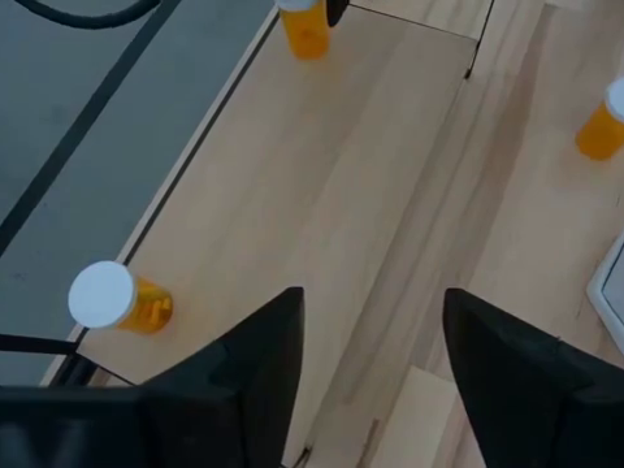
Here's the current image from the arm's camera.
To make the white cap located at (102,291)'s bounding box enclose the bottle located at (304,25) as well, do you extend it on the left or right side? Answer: right
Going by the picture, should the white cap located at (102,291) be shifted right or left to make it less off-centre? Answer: right
